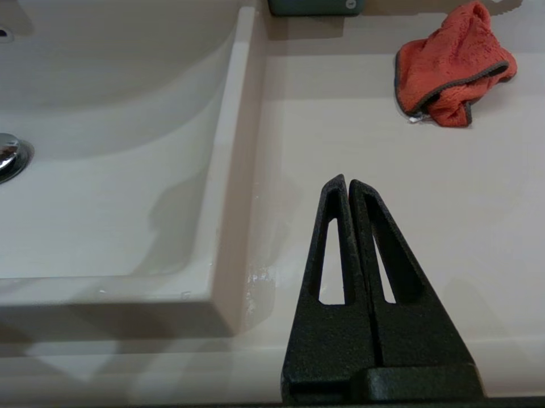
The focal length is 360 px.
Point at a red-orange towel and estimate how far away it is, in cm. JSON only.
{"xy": [451, 85], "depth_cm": 31.9}
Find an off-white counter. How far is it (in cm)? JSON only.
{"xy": [470, 215], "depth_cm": 28.3}
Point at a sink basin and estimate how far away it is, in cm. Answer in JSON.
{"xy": [89, 215], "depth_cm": 33.9}
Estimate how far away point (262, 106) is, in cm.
35.8
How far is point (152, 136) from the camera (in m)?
0.394
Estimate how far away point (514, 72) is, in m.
0.366
